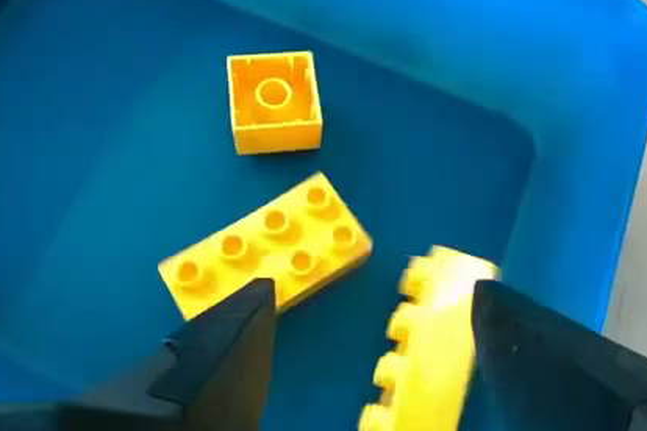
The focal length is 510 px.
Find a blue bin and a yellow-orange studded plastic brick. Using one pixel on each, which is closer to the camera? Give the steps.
Blue bin: pixel (39, 166), depth ≈ 19.4 cm
Yellow-orange studded plastic brick: pixel (407, 425), depth ≈ 14.3 cm
Compare the depths: 14.3 < 19.4
Answer: yellow-orange studded plastic brick
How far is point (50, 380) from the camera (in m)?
0.17
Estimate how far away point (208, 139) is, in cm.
20.3
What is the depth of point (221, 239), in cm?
16.3
